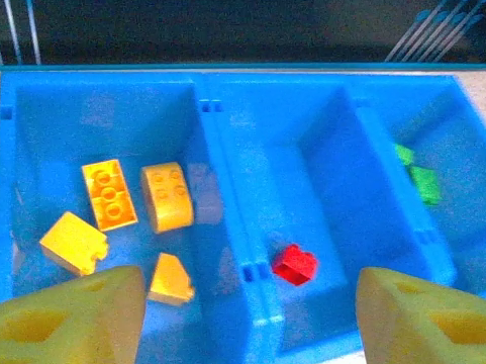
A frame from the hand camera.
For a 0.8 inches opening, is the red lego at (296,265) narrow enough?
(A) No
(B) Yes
A
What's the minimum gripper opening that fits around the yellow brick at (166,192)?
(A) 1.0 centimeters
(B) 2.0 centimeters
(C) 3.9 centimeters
C
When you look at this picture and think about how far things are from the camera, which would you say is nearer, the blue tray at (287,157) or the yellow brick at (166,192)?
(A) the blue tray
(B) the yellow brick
B
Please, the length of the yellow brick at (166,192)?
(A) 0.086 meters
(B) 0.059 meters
B
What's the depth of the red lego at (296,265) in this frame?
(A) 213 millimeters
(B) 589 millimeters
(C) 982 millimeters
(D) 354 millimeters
D
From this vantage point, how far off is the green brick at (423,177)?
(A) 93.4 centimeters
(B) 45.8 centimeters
B
